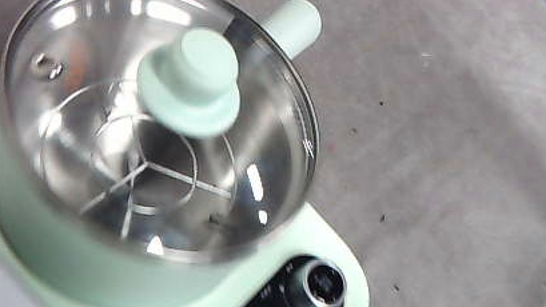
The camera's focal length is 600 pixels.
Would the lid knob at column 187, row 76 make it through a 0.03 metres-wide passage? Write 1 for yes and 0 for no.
0

